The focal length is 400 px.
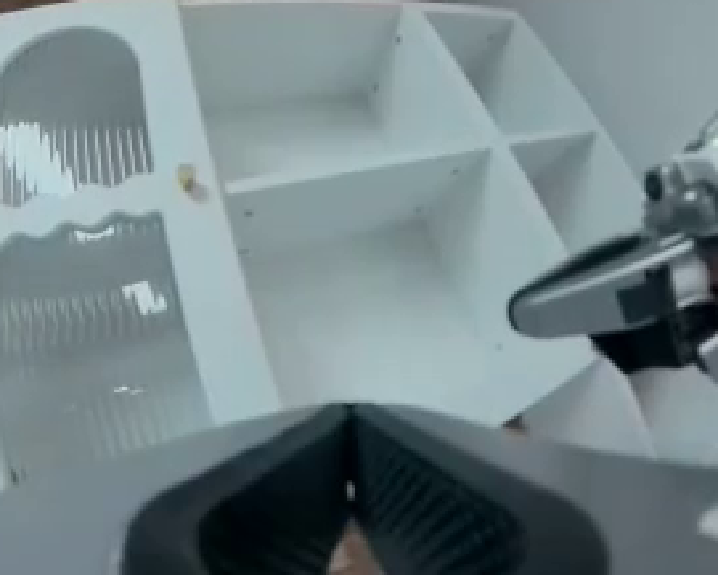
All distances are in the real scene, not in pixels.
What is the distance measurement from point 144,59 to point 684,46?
114.4 cm

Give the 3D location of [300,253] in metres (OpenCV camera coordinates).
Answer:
(-0.096, -0.056, 0.657)

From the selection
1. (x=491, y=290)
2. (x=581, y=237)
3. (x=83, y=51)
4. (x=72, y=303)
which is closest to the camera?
(x=72, y=303)

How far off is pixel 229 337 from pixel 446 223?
1.545 ft

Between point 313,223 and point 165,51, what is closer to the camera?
point 165,51

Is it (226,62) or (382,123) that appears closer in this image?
(226,62)

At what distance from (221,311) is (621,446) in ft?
1.841

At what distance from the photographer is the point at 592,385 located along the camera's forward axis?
53.9 cm

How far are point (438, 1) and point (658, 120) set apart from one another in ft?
2.781

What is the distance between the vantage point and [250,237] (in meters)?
0.532

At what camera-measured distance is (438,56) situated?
584 millimetres

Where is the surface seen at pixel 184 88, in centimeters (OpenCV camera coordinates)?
(-19.9, -22.1, 38.9)

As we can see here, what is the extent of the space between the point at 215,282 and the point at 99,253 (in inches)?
4.64

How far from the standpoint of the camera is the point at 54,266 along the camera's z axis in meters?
0.314

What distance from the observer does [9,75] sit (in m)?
0.333

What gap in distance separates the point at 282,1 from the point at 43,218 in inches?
18.43

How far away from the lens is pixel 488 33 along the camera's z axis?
2.389 feet

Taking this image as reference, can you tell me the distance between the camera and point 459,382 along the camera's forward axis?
0.681 meters

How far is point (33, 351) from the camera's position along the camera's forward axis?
29.2cm

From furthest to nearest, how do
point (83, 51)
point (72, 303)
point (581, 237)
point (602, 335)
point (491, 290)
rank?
point (581, 237) → point (491, 290) → point (83, 51) → point (72, 303) → point (602, 335)

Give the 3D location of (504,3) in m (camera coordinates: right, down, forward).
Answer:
(0.497, -0.902, 1.066)

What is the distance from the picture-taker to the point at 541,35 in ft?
3.325
